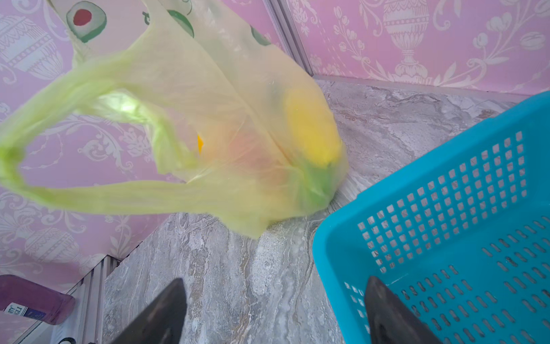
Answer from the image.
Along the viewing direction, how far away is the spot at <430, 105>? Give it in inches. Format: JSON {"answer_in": 15.1}
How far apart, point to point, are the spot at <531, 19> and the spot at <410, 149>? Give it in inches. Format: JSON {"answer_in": 7.7}
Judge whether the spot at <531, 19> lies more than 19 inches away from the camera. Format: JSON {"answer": false}
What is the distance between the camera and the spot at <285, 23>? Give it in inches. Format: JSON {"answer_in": 23.4}
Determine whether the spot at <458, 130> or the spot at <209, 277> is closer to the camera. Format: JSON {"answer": "spot at <458, 130>"}
